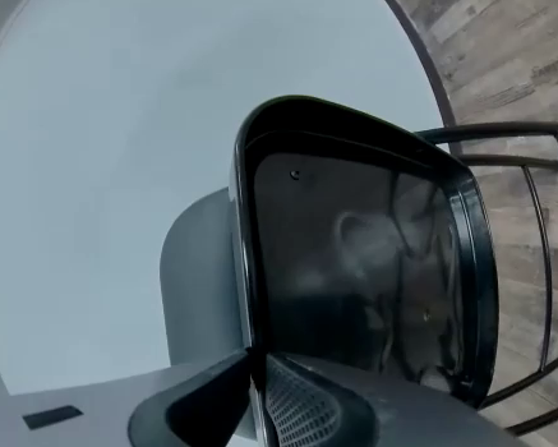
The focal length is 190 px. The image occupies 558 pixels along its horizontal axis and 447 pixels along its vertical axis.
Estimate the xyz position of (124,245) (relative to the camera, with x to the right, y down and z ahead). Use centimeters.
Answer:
(-35.7, 4.2, 36.3)

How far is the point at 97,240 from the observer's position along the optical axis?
351 mm

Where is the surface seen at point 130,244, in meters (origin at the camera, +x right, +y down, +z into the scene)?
(-0.339, 0.040, 0.367)

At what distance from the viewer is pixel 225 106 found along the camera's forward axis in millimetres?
427

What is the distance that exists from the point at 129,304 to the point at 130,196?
26.2 cm

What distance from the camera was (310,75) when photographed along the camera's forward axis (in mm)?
460

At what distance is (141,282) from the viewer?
363mm

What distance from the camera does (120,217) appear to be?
36.7 centimetres

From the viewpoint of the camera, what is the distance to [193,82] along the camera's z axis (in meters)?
0.426

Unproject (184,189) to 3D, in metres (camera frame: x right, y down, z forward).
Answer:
(-0.206, -0.080, 0.398)

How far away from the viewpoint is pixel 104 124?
0.376 metres

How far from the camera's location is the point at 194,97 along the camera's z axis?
421 mm

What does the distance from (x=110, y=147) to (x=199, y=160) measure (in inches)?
9.95

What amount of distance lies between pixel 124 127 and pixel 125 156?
8.8cm

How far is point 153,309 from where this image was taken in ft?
1.188

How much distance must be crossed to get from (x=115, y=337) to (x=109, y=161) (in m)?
0.457

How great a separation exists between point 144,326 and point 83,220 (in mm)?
316

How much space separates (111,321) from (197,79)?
66.4 centimetres
